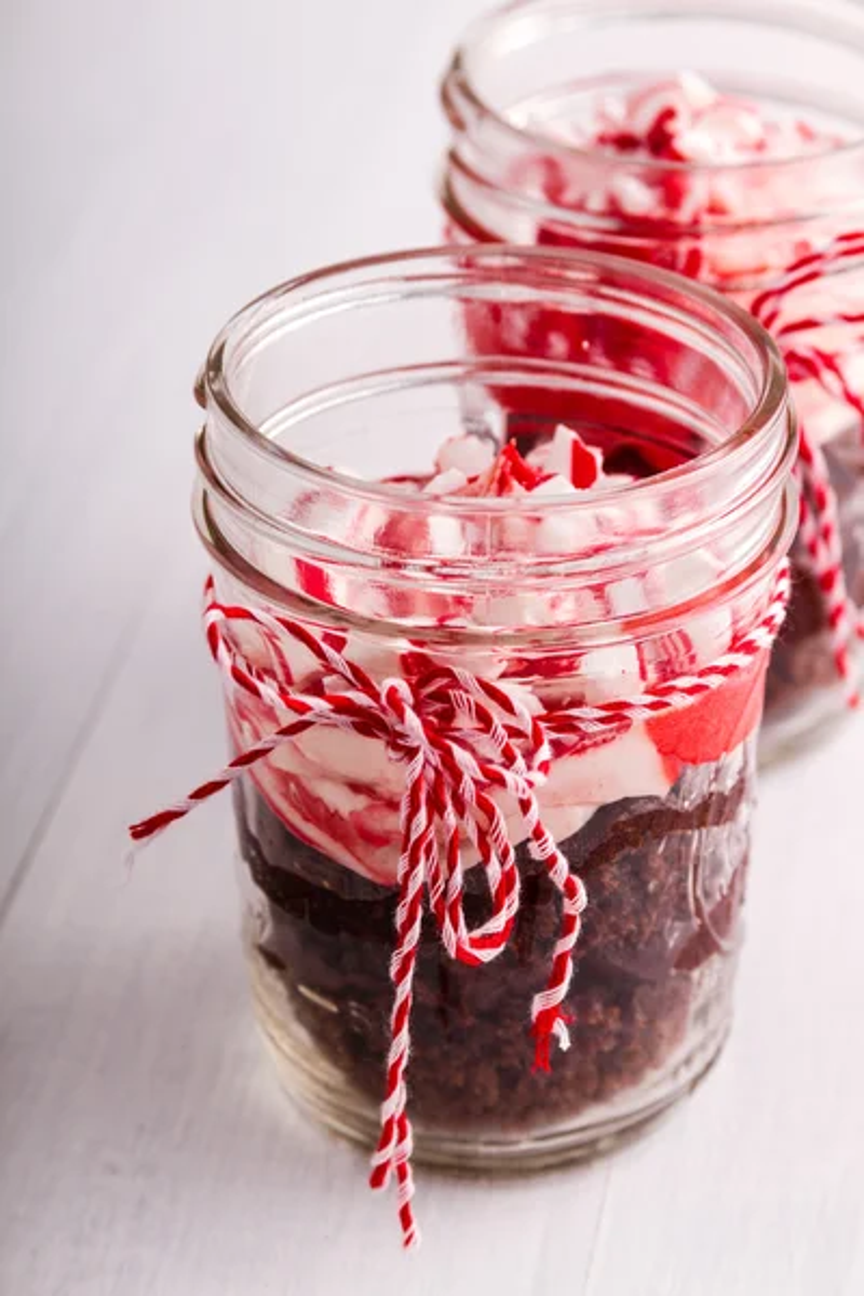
The chocolate cupcake in a jar seen at (495, 690) sits 13 inches from the camera.
The estimated depth of the jar rim seen at (500, 258) from the camera is 15 inches.
The red and white striped string seen at (448, 808) and the jar rim seen at (500, 258) are 3 inches apart.
